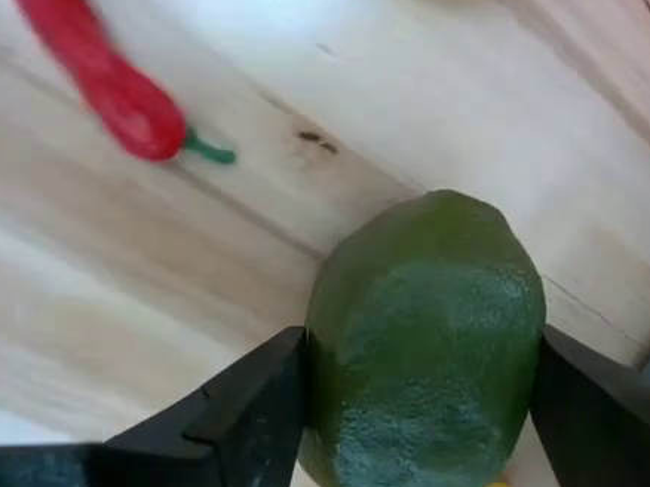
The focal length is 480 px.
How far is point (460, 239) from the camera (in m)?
0.098
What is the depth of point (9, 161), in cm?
10.8
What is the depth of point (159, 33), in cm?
10.6
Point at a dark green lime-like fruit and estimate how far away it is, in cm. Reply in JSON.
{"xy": [423, 352], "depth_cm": 9.4}
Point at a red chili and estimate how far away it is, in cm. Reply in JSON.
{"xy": [112, 76], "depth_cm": 9.8}
